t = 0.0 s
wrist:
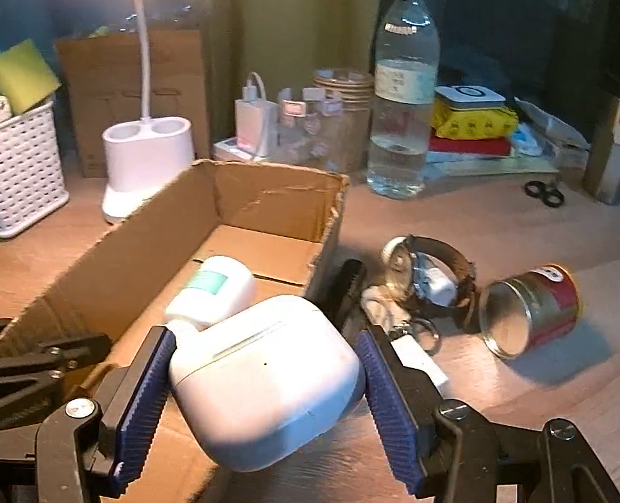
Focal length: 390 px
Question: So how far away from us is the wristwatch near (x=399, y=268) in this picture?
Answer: Approx. 27.3 cm

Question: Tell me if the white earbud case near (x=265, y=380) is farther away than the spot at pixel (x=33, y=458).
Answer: Yes

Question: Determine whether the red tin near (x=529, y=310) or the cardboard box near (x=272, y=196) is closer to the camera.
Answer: The red tin

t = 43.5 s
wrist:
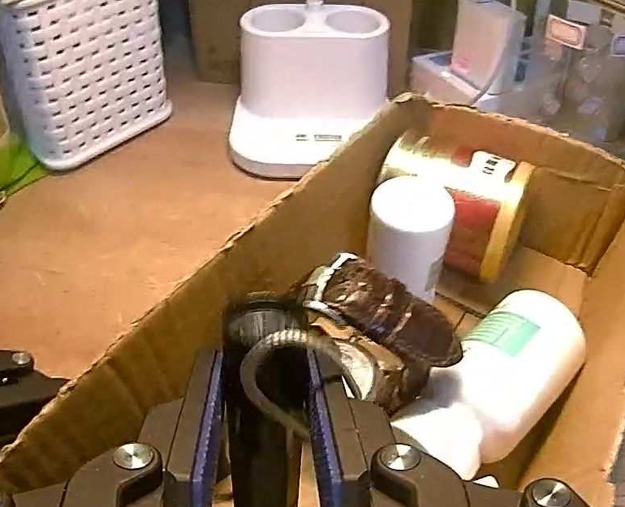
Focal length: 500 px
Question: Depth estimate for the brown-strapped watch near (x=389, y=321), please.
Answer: Approx. 14.4 cm

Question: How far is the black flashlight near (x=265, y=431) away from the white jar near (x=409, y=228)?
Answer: Approx. 8.8 cm

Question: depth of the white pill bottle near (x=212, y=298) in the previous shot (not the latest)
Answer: Approx. 22.2 cm

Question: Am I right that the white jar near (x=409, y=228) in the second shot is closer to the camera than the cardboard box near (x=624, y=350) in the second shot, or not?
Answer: No

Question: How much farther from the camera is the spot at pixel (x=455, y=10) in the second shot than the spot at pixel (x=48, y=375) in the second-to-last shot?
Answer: 25.1 cm

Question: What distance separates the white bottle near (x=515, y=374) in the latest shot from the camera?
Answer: Approx. 15.2 cm

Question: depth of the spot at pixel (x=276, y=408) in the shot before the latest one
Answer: Approx. 9.5 cm

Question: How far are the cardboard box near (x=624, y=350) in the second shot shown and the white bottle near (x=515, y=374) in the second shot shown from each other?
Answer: Approx. 3.8 cm

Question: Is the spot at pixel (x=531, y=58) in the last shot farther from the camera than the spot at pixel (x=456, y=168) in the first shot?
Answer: No

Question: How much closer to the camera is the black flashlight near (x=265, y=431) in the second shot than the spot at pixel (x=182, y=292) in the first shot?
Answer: 10.9 cm

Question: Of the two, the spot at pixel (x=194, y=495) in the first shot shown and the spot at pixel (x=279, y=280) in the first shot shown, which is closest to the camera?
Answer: The spot at pixel (x=194, y=495) in the first shot shown

